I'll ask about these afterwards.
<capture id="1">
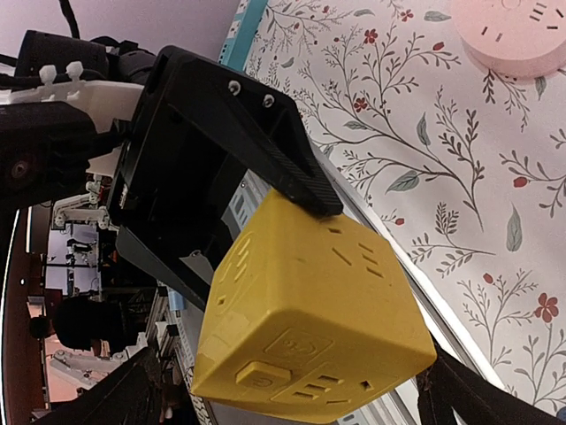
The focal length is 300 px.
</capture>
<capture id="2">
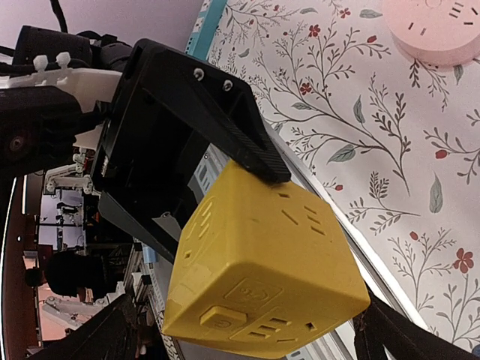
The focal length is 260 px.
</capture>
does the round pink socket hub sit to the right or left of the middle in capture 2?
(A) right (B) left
(A)
